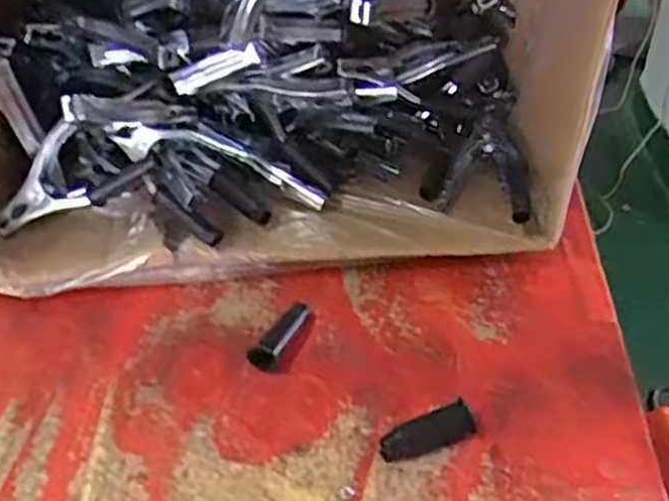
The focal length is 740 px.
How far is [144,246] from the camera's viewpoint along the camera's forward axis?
23.85 inches

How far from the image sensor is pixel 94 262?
0.606 metres

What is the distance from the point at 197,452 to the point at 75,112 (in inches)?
10.34

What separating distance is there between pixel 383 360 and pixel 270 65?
0.953ft

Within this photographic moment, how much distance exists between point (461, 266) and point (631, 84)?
5.331 feet

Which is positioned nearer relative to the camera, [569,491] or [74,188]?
[569,491]

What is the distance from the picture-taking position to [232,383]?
0.542m

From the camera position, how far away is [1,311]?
59.4cm

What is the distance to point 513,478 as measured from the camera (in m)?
0.481

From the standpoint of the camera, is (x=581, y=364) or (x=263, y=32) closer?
(x=581, y=364)

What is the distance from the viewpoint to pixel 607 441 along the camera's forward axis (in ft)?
1.616

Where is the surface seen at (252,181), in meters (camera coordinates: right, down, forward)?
(-0.071, -0.061, 0.646)

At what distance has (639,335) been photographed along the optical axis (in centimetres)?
185.9

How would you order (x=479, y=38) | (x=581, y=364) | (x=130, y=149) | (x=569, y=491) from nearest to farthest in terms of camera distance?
(x=569, y=491) < (x=581, y=364) < (x=130, y=149) < (x=479, y=38)

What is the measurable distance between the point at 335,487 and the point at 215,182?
0.936 ft

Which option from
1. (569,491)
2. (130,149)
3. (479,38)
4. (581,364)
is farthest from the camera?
(479,38)

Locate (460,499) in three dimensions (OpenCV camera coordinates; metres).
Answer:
(0.079, 0.153, 0.468)

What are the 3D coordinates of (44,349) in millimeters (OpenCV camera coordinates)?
(-216, 73, 574)

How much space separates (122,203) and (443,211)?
0.933 ft

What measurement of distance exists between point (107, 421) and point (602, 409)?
338 millimetres

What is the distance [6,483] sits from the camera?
1.583 ft

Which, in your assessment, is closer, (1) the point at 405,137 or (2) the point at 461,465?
(2) the point at 461,465

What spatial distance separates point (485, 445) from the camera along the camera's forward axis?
0.499 m
